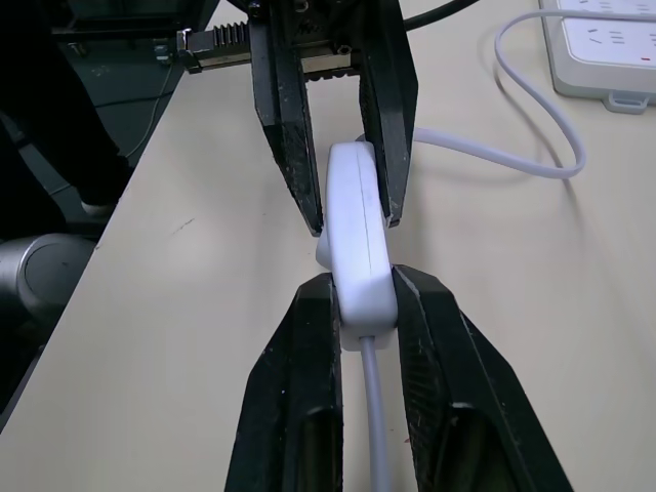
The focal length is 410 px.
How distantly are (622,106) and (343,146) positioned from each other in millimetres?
259

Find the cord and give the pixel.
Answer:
(531,166)

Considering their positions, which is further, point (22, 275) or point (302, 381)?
point (22, 275)

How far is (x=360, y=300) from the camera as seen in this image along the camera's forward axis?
8.7 centimetres

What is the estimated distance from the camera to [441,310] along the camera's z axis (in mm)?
73

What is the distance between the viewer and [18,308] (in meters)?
0.321

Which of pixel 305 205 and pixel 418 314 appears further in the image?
pixel 305 205

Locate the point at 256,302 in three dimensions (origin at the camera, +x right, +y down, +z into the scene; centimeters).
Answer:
(-3.2, 2.8, 19.5)

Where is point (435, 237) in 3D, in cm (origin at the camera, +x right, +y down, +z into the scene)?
(5.9, -0.4, 21.2)

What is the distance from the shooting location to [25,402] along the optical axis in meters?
0.172

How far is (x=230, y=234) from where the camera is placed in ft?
0.714

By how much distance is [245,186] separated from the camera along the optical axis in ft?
0.777

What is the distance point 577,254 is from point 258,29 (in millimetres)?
187

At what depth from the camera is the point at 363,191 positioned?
0.336 feet

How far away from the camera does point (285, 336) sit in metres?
0.073

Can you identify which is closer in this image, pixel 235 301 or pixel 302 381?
pixel 302 381

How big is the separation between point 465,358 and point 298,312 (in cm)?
3.0

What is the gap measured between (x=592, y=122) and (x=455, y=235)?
14.2cm
